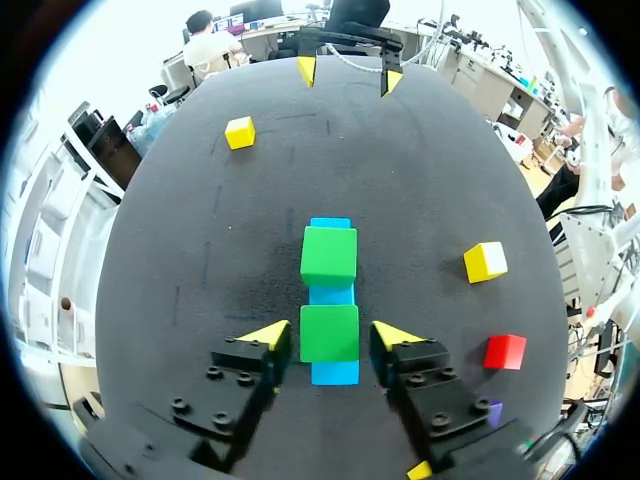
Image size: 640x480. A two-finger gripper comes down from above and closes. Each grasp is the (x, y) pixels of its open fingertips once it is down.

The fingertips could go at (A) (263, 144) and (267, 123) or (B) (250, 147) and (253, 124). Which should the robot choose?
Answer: B

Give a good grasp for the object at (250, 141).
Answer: [[224, 142], [262, 134]]

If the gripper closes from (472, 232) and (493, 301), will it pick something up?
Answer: Yes

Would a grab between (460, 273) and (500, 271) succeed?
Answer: Yes

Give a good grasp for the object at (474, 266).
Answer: [[471, 237], [490, 294]]

